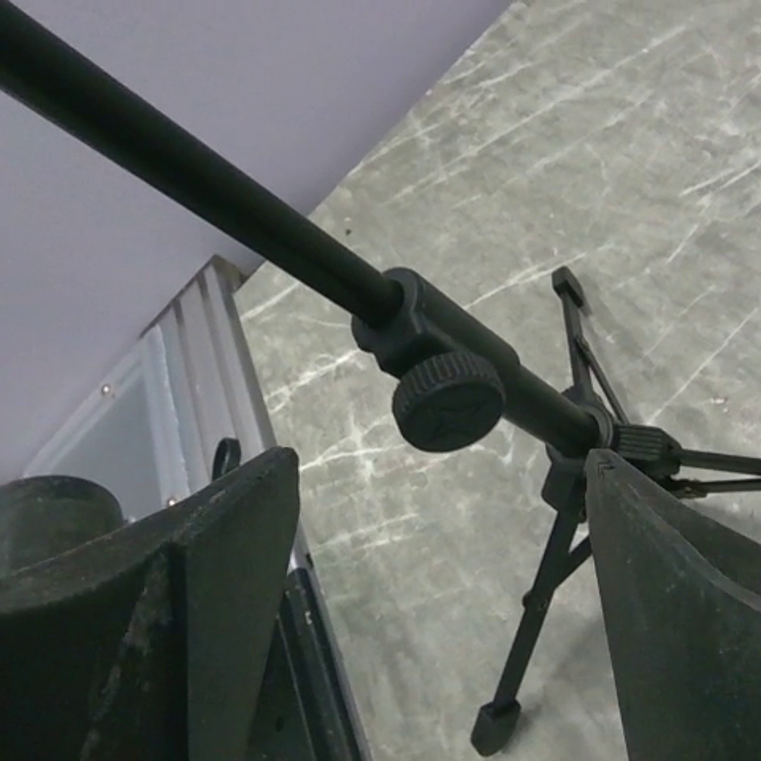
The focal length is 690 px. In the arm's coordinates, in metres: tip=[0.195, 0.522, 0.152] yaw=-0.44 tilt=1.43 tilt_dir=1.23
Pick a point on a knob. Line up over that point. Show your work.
Knob: pixel (451, 392)
Spot straight below the gripper: (439, 463)
Gap right in the picture ~ 0.012 m
Gap up in the picture ~ 0.009 m
Picture right, in the arm's axes = (cos(yaw), sin(yaw)) = (cos(-0.44), sin(-0.44)) = (0.905, -0.426)
Picture up, in the arm's axes = (-sin(yaw), cos(yaw)) = (0.426, 0.905)
Move = gap right * picture right + gap up * picture up = 0.012 * (0.905, -0.426) + 0.009 * (0.426, 0.905) = (0.015, 0.003) m
New position = tip + move = (0.195, 0.522) + (0.015, 0.003) = (0.210, 0.525) m
Distance to move = sqrt(0.015**2 + 0.003**2) = 0.015 m
Lined up to begin with (within 0.02 m)? 0.015 < 0.02, so yes
